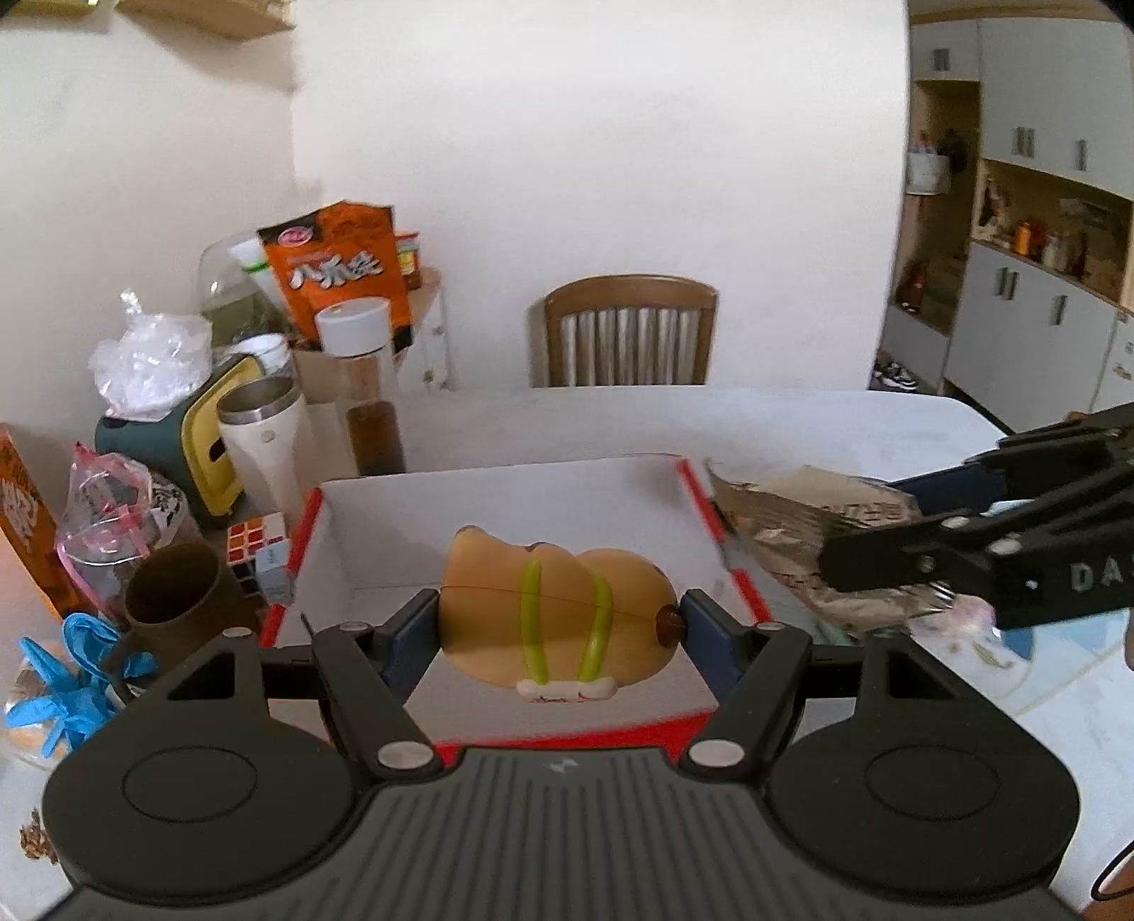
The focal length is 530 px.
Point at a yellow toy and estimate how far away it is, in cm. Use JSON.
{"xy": [541, 621], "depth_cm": 13.3}
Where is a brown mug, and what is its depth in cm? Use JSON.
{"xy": [163, 602], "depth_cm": 30.3}
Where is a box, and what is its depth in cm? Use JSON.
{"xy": [372, 542], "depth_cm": 40.1}
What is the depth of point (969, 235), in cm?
192.9
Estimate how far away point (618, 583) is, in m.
0.139
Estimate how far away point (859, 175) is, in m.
1.118
